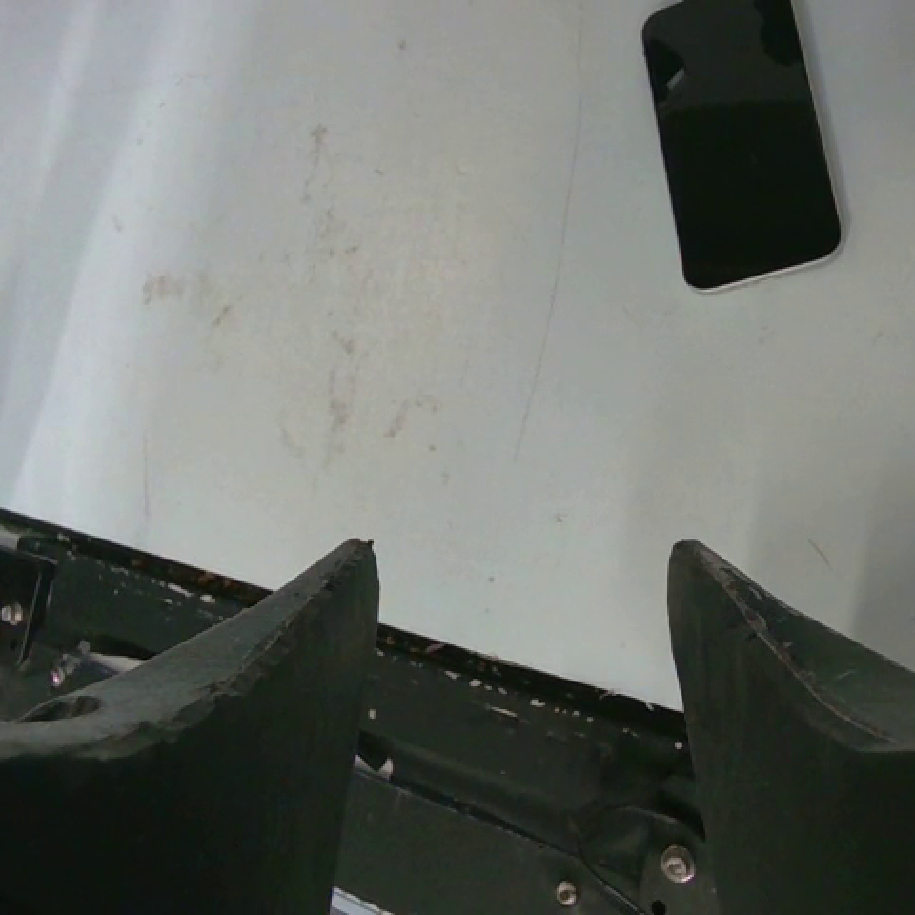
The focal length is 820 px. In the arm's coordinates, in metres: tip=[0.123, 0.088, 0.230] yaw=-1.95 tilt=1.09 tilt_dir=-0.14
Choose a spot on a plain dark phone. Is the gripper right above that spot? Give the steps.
Plain dark phone: pixel (738, 122)
Spot straight below the gripper: (748, 574)
Error right in the image: about 0.007 m
Error up in the image: about 0.204 m
Image right, in the arm's axes = (cos(yaw), sin(yaw)) = (cos(-1.95), sin(-1.95)) = (-0.370, -0.929)
Image up, in the arm's axes = (-sin(yaw), cos(yaw)) = (0.929, -0.370)
Move = error right * image right + error up * image up = 0.007 * (-0.370, -0.929) + 0.204 * (0.929, -0.370) = (0.187, -0.082) m
Goal = tip + move = (0.123, 0.088) + (0.187, -0.082) = (0.310, 0.006) m
Distance to move = sqrt(0.187^2 + (-0.082)^2) = 0.204 m
Lined up (within 0.02 m)? 0.204 >= 0.02, so no
